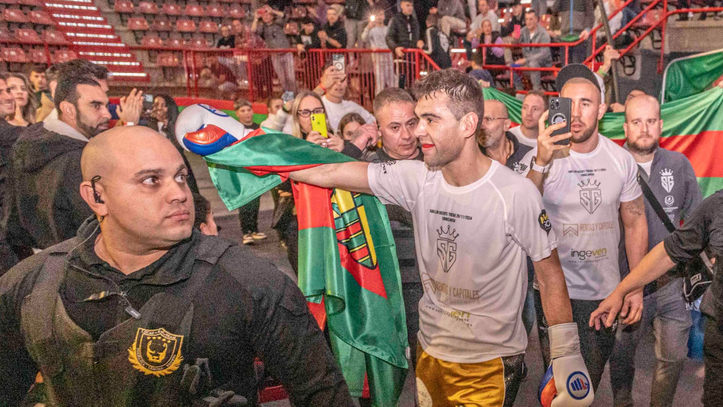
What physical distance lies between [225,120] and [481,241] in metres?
1.48

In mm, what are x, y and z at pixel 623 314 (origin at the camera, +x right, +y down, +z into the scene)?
(1416, 598, 3232)

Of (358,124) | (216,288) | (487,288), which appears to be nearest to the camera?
(216,288)

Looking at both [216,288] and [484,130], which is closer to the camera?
[216,288]

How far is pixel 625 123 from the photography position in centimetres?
407

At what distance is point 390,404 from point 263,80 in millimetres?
10594

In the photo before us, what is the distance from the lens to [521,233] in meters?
2.59

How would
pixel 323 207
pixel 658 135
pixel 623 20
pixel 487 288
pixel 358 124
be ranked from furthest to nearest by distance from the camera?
pixel 623 20 → pixel 358 124 → pixel 658 135 → pixel 323 207 → pixel 487 288

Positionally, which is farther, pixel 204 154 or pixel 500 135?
pixel 500 135

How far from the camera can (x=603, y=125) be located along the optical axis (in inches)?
249

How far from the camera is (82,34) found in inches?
706

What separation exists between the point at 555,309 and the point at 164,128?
599 cm

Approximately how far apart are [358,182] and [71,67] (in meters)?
2.28

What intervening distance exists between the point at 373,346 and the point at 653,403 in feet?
5.91

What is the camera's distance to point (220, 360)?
5.85 feet

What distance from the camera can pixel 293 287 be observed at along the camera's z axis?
1846 millimetres

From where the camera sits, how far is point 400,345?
11.2ft

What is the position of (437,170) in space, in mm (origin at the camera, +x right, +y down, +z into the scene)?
(373, -162, 2934)

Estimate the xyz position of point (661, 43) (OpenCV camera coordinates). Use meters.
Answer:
(5.41, -2.88, 10.80)

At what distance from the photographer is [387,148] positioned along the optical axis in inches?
151

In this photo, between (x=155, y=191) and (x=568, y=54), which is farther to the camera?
(x=568, y=54)

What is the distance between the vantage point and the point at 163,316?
175 cm

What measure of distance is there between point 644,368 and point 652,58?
26.0 feet
